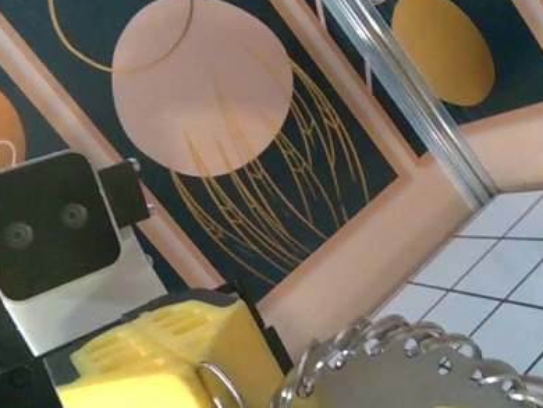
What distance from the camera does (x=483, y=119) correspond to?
786mm

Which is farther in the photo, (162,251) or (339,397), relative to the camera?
(162,251)

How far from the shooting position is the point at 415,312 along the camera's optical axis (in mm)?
695

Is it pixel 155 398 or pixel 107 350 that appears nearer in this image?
pixel 155 398

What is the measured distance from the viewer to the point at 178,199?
760 millimetres

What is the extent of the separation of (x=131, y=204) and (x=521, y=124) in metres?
0.663

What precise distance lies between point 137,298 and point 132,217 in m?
0.029

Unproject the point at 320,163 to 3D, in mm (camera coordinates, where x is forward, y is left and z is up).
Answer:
(819, -73, 59)

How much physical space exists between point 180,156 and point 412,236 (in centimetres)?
37.4

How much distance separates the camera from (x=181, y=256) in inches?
29.78

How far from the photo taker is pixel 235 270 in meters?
0.776

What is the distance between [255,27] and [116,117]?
23.7 centimetres

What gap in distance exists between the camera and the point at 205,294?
16.2 centimetres

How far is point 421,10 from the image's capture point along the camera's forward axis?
2.437ft

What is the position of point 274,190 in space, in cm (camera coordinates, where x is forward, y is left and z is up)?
(79.8, -0.5, 1.9)

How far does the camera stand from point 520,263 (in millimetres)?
627

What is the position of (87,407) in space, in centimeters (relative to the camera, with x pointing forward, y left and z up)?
(11.8, 4.1, -4.5)

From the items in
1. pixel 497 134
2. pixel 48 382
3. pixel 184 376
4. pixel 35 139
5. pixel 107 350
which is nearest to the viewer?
pixel 184 376

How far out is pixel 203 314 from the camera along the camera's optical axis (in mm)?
143

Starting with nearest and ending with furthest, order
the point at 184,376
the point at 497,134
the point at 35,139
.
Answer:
the point at 184,376 < the point at 35,139 < the point at 497,134

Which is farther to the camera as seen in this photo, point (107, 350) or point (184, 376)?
point (107, 350)

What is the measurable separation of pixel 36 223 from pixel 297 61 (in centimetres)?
68.5

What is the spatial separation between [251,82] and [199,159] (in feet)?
0.439
